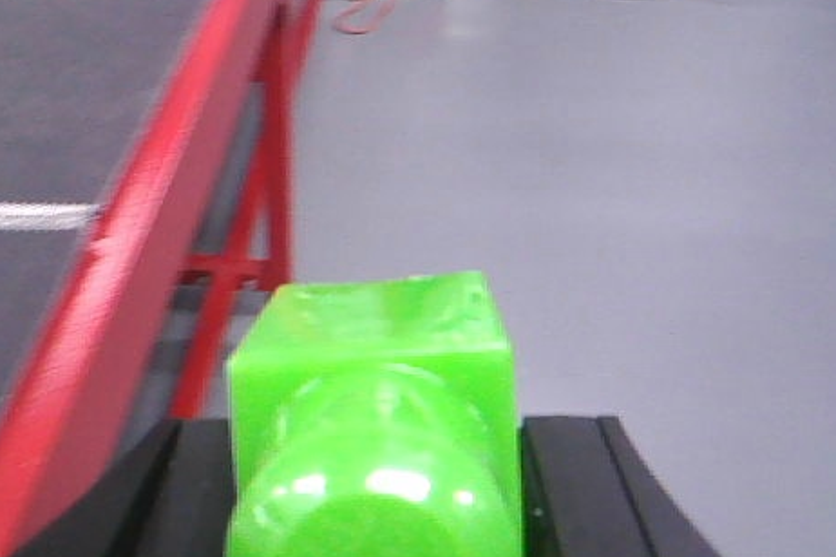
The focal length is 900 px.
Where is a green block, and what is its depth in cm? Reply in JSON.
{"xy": [377, 528], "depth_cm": 8.4}
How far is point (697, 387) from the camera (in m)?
1.949
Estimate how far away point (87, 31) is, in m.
0.793
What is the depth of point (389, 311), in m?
0.116
